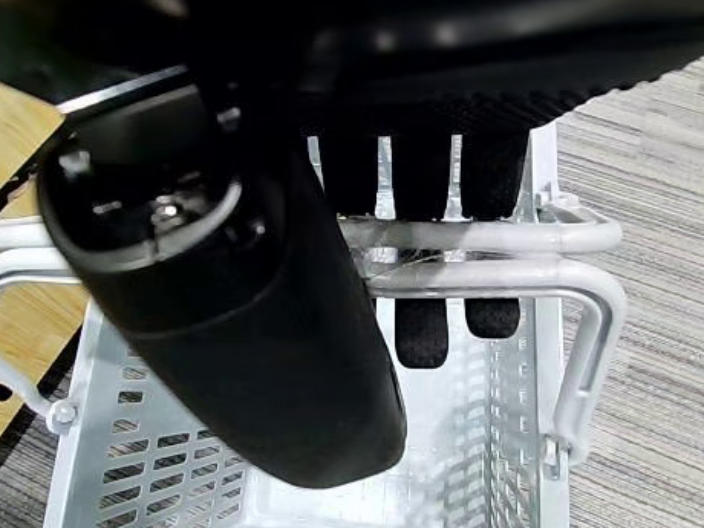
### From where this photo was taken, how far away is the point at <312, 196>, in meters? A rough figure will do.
0.07 meters

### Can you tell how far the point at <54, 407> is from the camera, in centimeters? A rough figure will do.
23 centimeters

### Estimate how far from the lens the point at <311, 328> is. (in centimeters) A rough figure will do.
7 centimeters

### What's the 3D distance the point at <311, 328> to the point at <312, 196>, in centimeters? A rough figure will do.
2 centimeters

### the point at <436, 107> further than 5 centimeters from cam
yes

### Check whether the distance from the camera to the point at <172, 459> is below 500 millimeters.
yes

